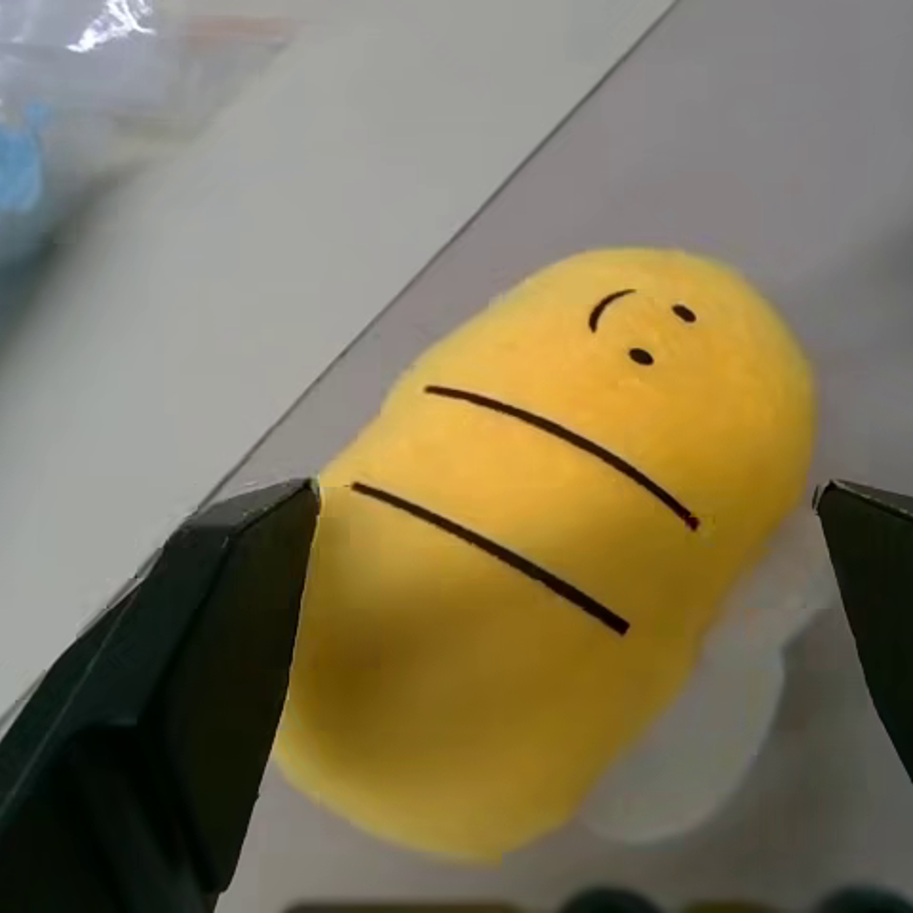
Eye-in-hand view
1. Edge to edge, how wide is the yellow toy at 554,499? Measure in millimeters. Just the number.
58
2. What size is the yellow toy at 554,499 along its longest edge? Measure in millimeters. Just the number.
100
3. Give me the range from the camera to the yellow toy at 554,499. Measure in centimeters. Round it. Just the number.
10
